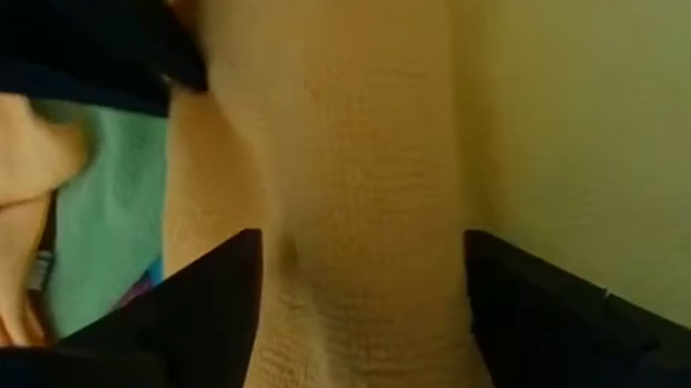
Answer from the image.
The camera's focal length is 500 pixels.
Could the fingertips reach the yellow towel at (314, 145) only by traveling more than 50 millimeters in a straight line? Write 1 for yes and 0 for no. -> 0
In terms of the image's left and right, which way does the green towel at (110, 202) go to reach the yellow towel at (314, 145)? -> Right.
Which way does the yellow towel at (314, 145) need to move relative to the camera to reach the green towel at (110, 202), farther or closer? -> Farther.
